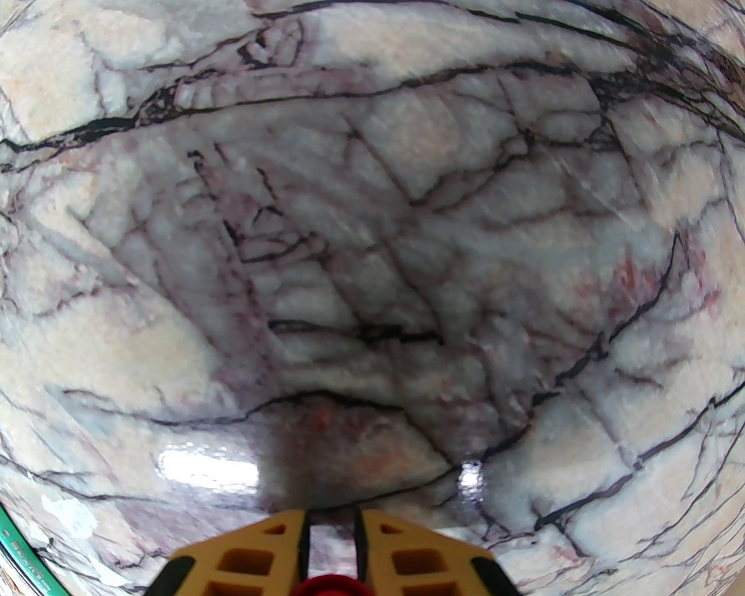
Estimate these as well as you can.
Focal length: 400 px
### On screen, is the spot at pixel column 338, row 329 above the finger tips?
yes

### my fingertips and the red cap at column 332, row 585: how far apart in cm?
3.1

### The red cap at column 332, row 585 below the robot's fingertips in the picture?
yes

